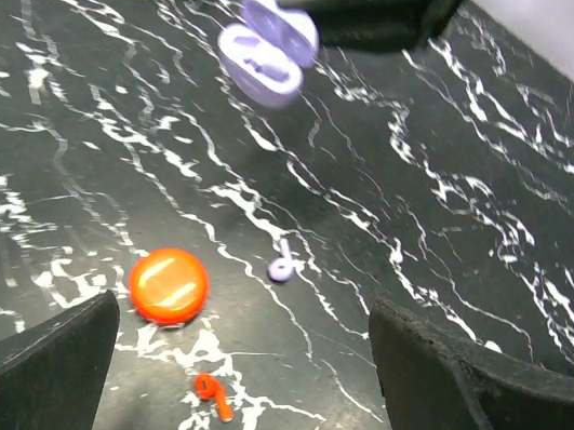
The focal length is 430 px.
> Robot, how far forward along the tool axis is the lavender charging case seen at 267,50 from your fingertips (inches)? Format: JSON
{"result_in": 5.5}
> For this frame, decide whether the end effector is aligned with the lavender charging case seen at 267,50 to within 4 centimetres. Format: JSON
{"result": true}
